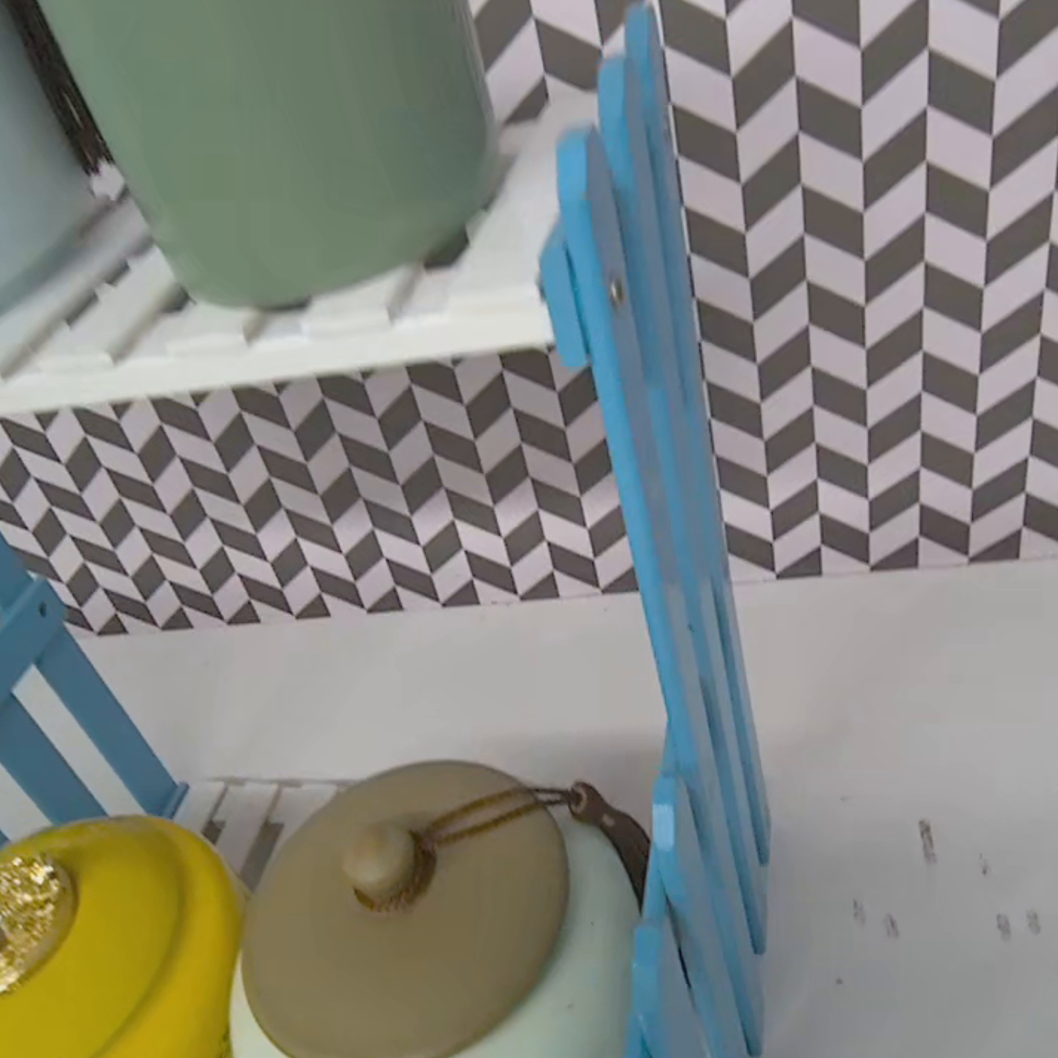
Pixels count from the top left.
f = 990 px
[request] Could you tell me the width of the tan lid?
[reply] My estimate is 91 millimetres.
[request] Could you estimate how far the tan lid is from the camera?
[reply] It's roughly 269 millimetres from the lens.
